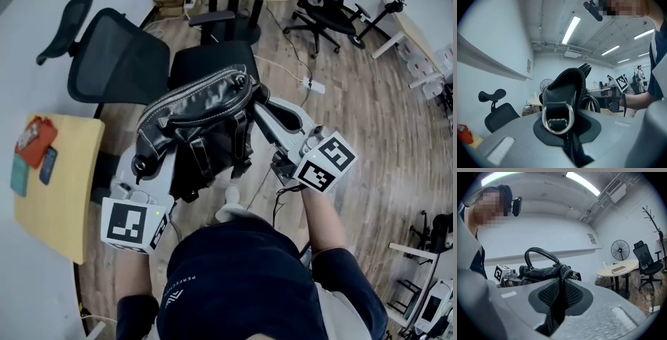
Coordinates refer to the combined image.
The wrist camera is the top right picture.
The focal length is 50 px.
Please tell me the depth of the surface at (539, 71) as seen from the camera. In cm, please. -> 268.3 cm.
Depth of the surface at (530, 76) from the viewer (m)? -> The camera is 2.231 m from the surface at (530, 76).
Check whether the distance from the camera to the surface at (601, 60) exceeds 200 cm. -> yes
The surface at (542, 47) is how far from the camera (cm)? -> I'd estimate 227.3 cm.
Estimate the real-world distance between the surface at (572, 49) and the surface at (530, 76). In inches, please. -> The distance is about 96.6 in.
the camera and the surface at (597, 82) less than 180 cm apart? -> no
